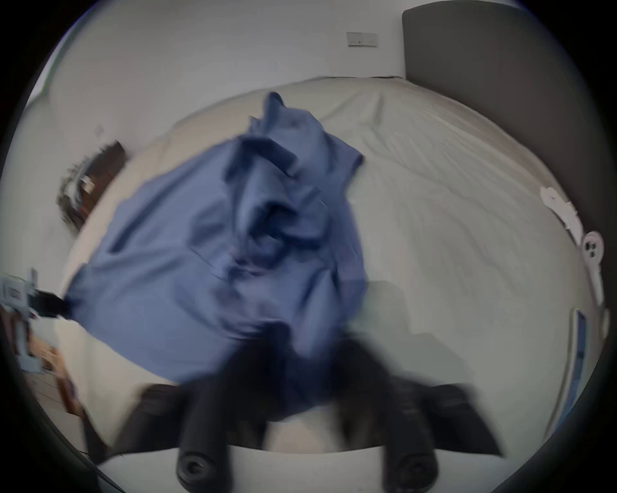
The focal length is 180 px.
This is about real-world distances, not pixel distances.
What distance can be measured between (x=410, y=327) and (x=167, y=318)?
189 mm

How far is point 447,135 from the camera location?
0.219 meters

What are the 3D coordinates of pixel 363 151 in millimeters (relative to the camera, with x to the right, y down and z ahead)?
(69, -121, 204)

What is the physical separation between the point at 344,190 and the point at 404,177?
71 mm

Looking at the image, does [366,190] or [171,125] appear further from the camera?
[171,125]

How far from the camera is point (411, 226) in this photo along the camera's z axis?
0.137 meters

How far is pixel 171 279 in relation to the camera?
5.48 inches

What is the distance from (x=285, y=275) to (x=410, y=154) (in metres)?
0.214

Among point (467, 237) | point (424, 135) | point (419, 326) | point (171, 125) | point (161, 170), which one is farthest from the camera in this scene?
point (171, 125)

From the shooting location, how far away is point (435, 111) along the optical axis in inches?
11.61

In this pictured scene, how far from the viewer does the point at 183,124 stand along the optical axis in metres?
0.618

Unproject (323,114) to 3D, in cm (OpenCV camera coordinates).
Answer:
(3.0, -26.2, 29.8)

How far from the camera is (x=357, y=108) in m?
0.305

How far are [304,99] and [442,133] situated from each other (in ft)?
1.202

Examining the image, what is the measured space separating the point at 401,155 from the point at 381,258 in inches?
6.01

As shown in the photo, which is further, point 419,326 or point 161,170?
point 161,170

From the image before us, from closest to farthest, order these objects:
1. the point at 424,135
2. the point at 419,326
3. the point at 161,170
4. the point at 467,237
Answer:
the point at 419,326
the point at 467,237
the point at 424,135
the point at 161,170

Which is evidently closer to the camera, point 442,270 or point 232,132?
point 442,270

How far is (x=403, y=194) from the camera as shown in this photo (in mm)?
157

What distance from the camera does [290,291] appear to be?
0.109 m

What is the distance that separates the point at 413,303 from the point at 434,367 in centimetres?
4.7

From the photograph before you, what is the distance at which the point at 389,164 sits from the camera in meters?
0.184

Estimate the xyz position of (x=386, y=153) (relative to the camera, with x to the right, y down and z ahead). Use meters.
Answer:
(0.098, -0.117, 0.197)
